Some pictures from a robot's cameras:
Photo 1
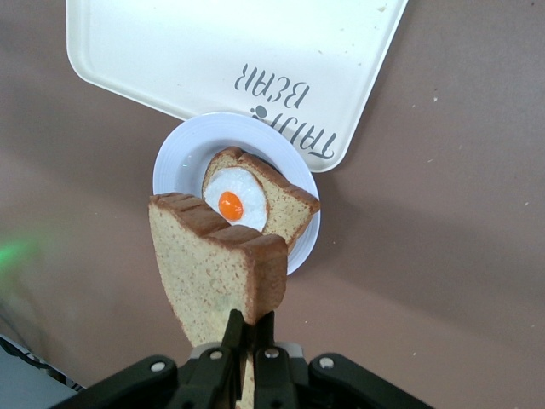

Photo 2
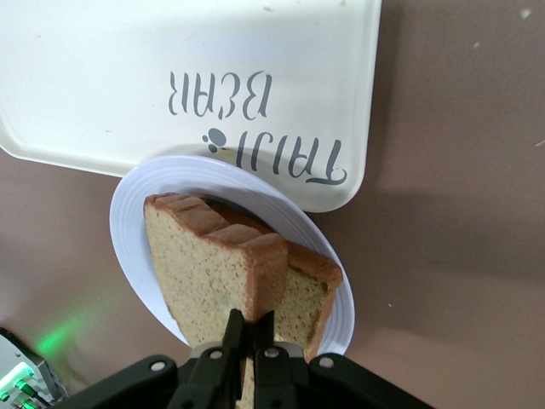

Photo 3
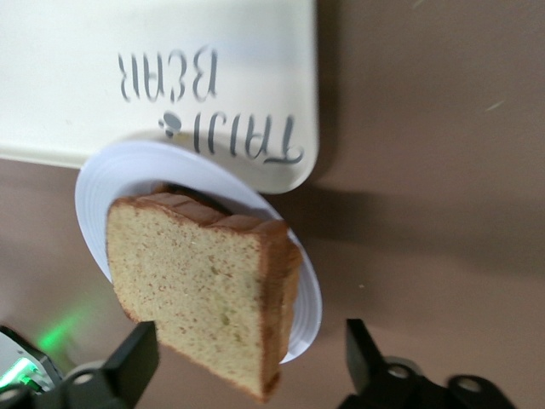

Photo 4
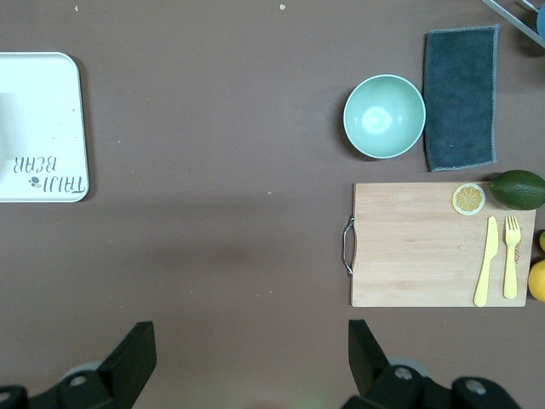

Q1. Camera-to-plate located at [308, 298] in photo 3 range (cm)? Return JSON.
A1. {"result_cm": 22}

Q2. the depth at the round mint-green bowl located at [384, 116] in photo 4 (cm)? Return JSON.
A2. {"result_cm": 57}

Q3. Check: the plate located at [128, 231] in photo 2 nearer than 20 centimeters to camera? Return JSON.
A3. {"result": false}

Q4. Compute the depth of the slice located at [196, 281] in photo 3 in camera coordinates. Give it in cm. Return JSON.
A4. {"result_cm": 20}

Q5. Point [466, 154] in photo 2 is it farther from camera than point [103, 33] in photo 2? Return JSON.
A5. {"result": false}

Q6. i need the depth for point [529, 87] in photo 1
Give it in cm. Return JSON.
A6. {"result_cm": 29}

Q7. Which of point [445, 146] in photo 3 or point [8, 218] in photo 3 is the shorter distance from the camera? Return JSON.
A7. {"result": "point [445, 146] in photo 3"}

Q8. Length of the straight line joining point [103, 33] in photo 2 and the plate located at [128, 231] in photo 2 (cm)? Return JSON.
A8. {"result_cm": 15}

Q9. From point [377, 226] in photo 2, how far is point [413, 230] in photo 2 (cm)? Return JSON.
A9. {"result_cm": 2}

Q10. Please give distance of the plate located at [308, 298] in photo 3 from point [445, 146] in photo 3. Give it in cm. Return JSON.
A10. {"result_cm": 12}

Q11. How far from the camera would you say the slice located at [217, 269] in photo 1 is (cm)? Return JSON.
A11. {"result_cm": 15}

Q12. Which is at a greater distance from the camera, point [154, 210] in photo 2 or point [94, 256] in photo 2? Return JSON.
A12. {"result": "point [94, 256] in photo 2"}

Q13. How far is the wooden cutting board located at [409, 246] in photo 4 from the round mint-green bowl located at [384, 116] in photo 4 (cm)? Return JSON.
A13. {"result_cm": 24}

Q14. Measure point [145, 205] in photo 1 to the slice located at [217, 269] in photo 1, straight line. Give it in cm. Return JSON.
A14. {"result_cm": 38}

